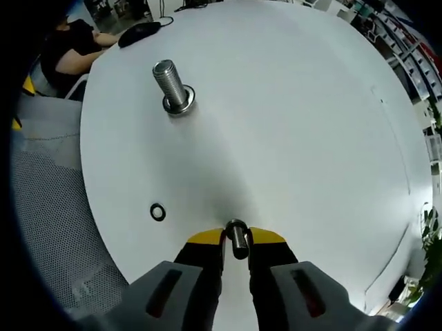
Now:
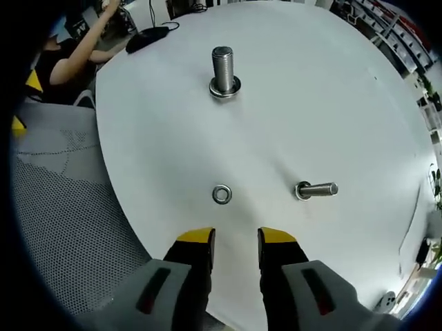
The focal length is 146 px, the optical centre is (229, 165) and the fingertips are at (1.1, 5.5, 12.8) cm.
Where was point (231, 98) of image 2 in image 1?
[184, 114]
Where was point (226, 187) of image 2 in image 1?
[161, 205]
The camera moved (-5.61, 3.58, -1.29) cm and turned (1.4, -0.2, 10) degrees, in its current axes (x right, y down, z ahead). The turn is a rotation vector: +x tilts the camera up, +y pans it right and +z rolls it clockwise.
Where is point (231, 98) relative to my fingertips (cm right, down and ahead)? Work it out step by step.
Same point in image 1: (184, 114)
Lens distortion: small
Corrected for the turn = (184, 114) rotated by (-1.4, 0.2, -10) degrees = (177, 126)
Disparity in x = 177 - 231 = -54 px
Pixels from centre = 177 - 229 = -52 px
Depth = (focal length * move right - pixels from centre * move ahead) / disparity = (146 * (-5.61) - (-52) * (-1.29)) / (-54) = (-819.06 - 67.08) / (-54) = -886.14 / (-54) = 16.4 cm
Right of the camera ~ 0.2 cm
Down from the camera ~ -8.1 cm
From the fingertips = (right, down, depth) - fingertips = (0.2, -8.1, 16.4) - (1.1, 5.5, 12.8) = (-0.9, -13.6, 3.6) cm
Would closing now pinch that exact spot? no
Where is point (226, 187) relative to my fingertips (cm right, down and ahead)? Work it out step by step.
Same point in image 1: (161, 205)
Lens distortion: too large to triangulate
Depth by eye ~ 14.4 cm
Right of the camera ~ -0.2 cm
Down from the camera ~ 2.3 cm
From the fingertips = (right, down, depth) - fingertips = (-0.2, 2.3, 14.4) - (1.1, 5.5, 12.8) = (-1.3, -3.2, 1.6) cm
Would closing now pinch that exact spot? no
